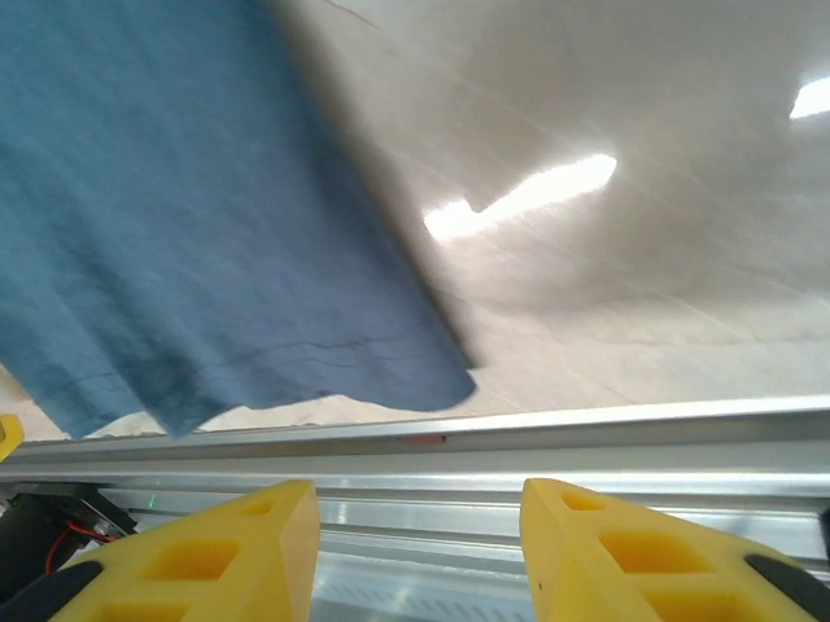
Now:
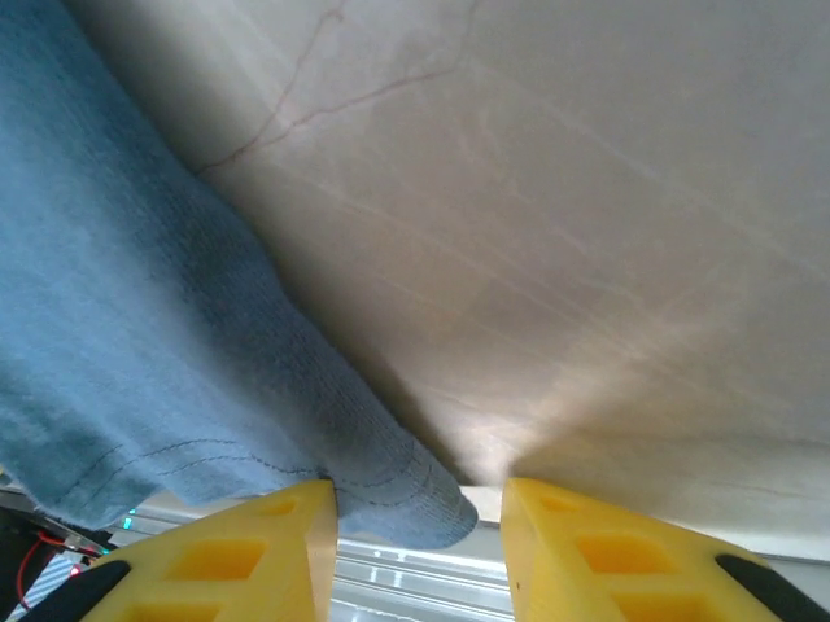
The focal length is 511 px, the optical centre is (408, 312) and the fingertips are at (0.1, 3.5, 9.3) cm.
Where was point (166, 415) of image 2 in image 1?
[248, 325]
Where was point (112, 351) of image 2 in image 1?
[223, 267]
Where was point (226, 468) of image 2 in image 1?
[289, 373]
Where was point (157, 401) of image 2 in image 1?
[244, 313]
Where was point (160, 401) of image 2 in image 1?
[246, 313]
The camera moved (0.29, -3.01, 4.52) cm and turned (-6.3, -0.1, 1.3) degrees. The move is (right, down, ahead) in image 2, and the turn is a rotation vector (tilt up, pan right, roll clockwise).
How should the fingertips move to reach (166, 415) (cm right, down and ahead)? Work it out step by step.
Same point in image 1: (248, 325)
Lens distortion: small
Without the rotation = (248, 325) rotated by (6.3, 0.1, -1.3) degrees = (248, 272)
Disparity in y = 272 - 415 = -143 px
Pixels from centre = 272 - 312 = -40 px
Depth = (focal length × move down - pixels from centre × move ahead) / disparity = (511 × (-3.01) - (-40) × 4.52) / (-143) = (-1538.11 - (-180.8)) / (-143) = -1357.31 / (-143) = 9.5 cm
Right of the camera = (x - centre x) × depth / focal length = (166 - 408) × 9.5 / 511 = -4.5 cm
Down from the camera = (y - centre y) × depth / focal length = (415 - 312) × 9.5 / 511 = 1.9 cm
Offset = (right, down, depth) - fingertips = (-4.5, 1.9, 9.5) - (0.1, 3.5, 9.3) = (-4.6, -1.6, 0.2) cm
Between the fingers? maybe
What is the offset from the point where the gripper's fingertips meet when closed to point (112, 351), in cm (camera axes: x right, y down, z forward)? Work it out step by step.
Same point in image 1: (223, 267)
Lens distortion: small
Without the rotation = (223, 267) rotated by (6.3, 0.1, -1.3) degrees = (220, 214)
Disparity in y = 214 - 351 = -137 px
Pixels from centre = 214 - 312 = -98 px
Depth = (focal length × move down - pixels from centre × move ahead) / disparity = (511 × (-3.01) - (-98) × 4.52) / (-137) = (-1538.11 - (-442.96)) / (-137) = -1095.15 / (-137) = 8.0 cm
Right of the camera = (x - centre x) × depth / focal length = (112 - 408) × 8.0 / 511 = -4.6 cm
Down from the camera = (y - centre y) × depth / focal length = (351 - 312) × 8.0 / 511 = 0.6 cm
Offset = (right, down, depth) - fingertips = (-4.6, 0.6, 8.0) - (0.1, 3.5, 9.3) = (-4.7, -2.9, -1.3) cm
Between the fingers? no
